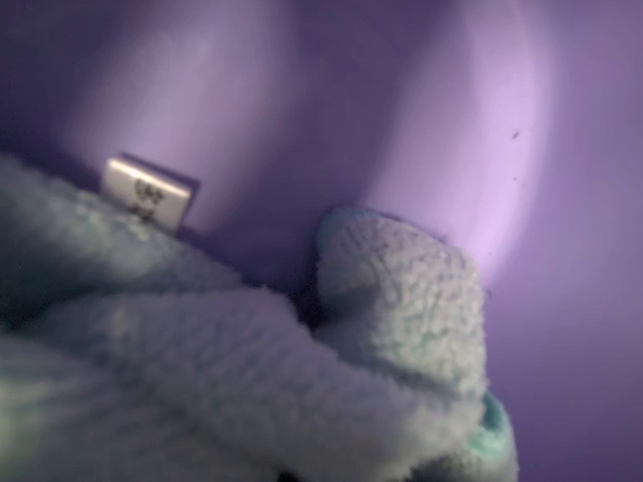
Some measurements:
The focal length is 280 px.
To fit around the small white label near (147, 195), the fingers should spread 1 centimetre.
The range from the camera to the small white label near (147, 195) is 6 centimetres.
